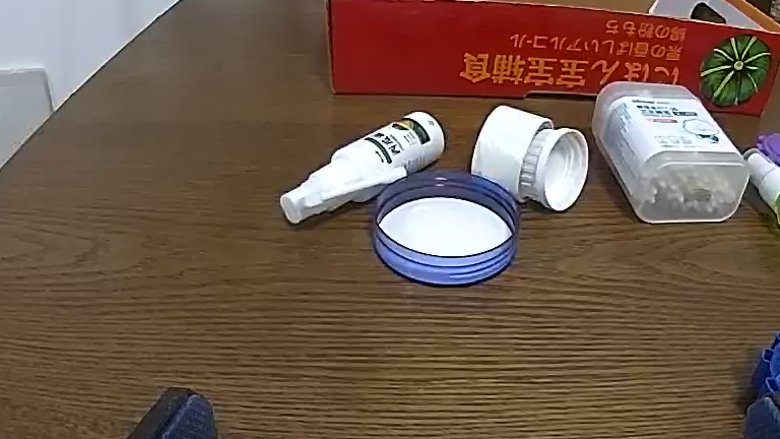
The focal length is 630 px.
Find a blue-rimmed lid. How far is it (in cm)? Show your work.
Location: (445, 228)
Endpoints: (372, 221), (517, 233)
Size in the image = √((517 − 372)² + (233 − 221)²) = 145 px
True size ≈ 6.8 cm
Depth = focal length × true size / size in the image = 630 × 6.8 / 145 = 29.5 cm
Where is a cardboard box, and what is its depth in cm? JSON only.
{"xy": [423, 16], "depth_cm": 37.7}
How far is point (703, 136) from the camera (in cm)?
30.9
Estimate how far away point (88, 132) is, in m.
0.348
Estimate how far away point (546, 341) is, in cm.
24.1
